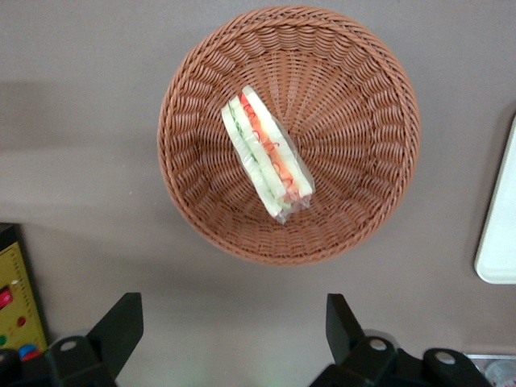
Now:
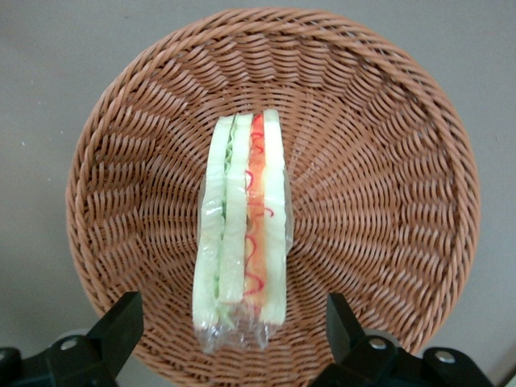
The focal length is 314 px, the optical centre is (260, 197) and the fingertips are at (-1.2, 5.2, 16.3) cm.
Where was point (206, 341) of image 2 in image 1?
[281, 219]
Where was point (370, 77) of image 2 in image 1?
[326, 36]
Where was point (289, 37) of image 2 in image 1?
[268, 28]
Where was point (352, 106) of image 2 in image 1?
[320, 57]
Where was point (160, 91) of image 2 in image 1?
[195, 85]
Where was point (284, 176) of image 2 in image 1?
[274, 121]
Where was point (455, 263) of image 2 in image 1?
[408, 146]
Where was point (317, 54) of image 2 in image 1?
[289, 32]
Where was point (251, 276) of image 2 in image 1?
[285, 180]
